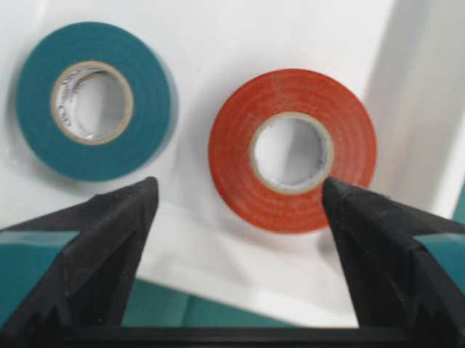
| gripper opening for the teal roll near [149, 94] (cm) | 7.2 |
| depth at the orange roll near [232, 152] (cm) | 20.2 |
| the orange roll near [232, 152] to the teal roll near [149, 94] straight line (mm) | 45 |
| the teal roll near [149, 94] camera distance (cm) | 20.5 |
